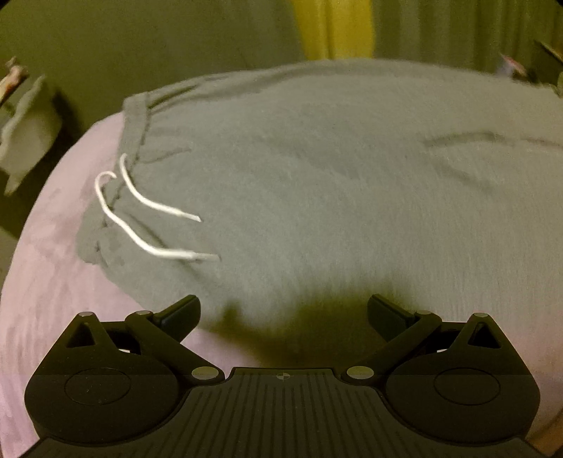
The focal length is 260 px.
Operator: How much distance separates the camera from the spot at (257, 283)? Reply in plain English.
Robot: About 19.6 cm.
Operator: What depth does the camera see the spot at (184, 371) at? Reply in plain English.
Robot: It's roughly 6.1 cm from the lens.
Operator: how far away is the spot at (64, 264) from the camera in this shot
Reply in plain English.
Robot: Maybe 27.2 cm.
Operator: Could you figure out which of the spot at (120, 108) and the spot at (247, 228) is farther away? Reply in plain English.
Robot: The more distant is the spot at (120, 108).
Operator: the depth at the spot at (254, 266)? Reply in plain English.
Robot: Its depth is about 20.2 cm.
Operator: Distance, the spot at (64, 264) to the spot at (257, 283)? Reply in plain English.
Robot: I'd say 29.2 cm.
